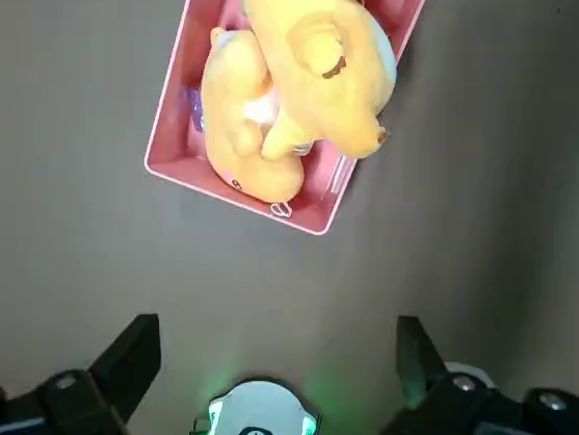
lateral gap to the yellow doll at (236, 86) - 0.066m left.
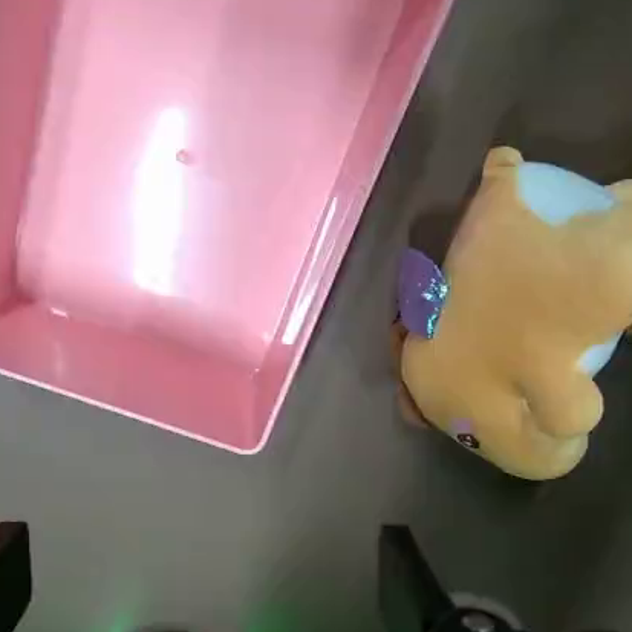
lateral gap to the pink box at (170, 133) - 0.046m left.
